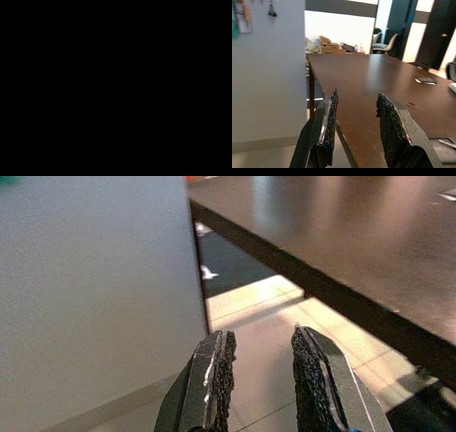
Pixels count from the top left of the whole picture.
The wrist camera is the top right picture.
- depth check: point (454,137) beyond the coloured sheet seen at (241,19)?
[A] No [B] Yes
- A
- Which sits in front relative to the camera, point (411,69) or point (445,122)?
[A] point (411,69) [B] point (445,122)
- B
- The coloured sheet seen at (241,19) and point (356,62): distance?
[A] 0.63 m [B] 0.36 m [C] 1.11 m [D] 0.20 m
- A
- How far away does point (356,62) sit from the point where this was shot?
[A] 0.89 m [B] 1.31 m
- A
- Point (411,131) is less than 0.033 m from camera, true?
[A] No [B] Yes
- A
- Check whether the distance from the camera to point (311,67) exceeds 0.3 m.
[A] Yes [B] No
- A
- In this picture, how far from the camera is point (361,160)?
[A] 0.24 m [B] 0.47 m [C] 0.12 m
- A
